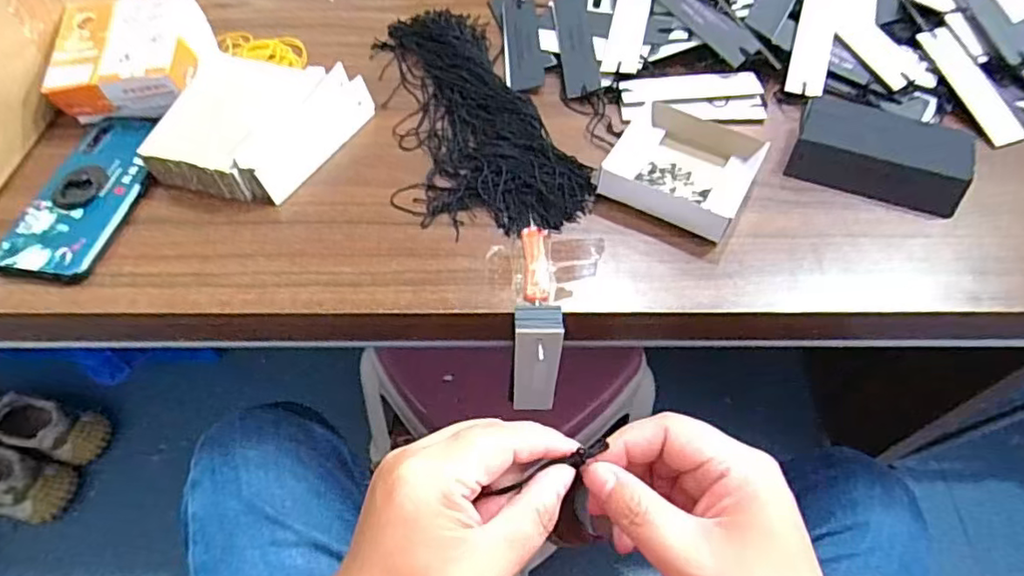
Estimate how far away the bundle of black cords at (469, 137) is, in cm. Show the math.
Edges: (456, 12), (458, 235)
Actual size ≈ 19.5 cm
Size in the image = √((458 - 456)² + (235 - 12)²) = 223 px
Focal length ≈ 600 px
Distance from the camera = focal length × actual size / size in the image = 600 × 19.5 / 223 = 52.5 cm
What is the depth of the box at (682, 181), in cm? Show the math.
Edges: (617, 141), (747, 196)
Actual size ≈ 11.4 cm
Size in the image = √((747 - 617)² + (196 - 141)²) = 141 px
Distance from the camera = focal length × actual size / size in the image = 600 × 11.4 / 141 = 48.5 cm
